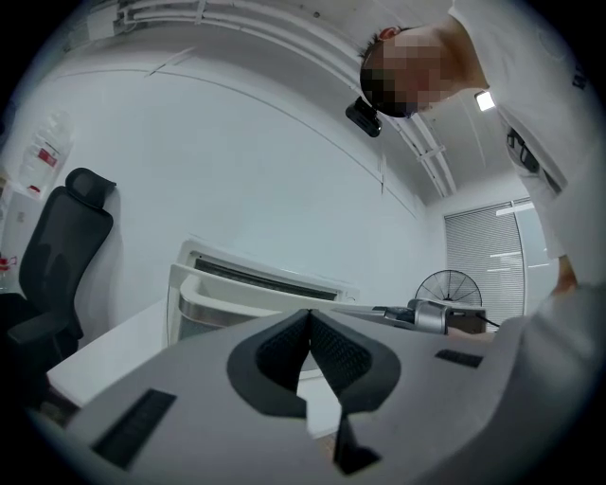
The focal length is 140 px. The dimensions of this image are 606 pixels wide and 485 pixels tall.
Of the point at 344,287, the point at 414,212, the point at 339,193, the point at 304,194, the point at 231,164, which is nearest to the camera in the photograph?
the point at 344,287

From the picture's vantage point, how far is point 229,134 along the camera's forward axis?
67.9cm

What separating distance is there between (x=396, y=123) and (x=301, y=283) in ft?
5.99

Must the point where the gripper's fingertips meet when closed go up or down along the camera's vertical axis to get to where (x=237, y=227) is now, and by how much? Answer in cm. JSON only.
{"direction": "up", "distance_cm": 12.1}

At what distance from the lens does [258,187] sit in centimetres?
73.7

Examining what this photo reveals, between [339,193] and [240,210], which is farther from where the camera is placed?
[339,193]

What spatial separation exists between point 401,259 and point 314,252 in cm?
106.2

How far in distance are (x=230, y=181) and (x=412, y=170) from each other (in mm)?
2686

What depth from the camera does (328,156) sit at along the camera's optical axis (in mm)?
1016

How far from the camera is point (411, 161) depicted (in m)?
1.77

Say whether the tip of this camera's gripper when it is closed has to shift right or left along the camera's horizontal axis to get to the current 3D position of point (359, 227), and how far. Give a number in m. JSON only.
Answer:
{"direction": "right", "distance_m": 0.419}

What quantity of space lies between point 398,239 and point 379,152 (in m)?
1.08

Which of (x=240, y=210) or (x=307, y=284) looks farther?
(x=240, y=210)

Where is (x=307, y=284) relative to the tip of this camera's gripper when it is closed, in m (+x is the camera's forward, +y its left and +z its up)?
(0.185, 0.002, -0.039)

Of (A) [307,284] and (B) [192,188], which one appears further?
(B) [192,188]

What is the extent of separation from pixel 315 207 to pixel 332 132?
837 millimetres

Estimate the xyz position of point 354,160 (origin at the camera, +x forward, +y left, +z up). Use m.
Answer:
(1.169, -0.462, 0.746)

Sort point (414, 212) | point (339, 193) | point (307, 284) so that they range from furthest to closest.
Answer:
point (414, 212)
point (339, 193)
point (307, 284)

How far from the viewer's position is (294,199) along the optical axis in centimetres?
83.3

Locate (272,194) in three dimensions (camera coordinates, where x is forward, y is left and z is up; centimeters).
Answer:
(76.8, 18.0, 26.4)

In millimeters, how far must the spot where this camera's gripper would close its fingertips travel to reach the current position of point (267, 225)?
673

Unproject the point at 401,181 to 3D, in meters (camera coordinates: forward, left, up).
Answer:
(1.621, -1.315, 0.813)

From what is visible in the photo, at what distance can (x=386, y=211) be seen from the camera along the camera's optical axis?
50.79 inches

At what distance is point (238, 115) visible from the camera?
711mm

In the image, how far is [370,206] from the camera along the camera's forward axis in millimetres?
1172

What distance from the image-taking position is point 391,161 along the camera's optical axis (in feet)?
5.18

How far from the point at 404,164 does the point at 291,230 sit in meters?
2.28
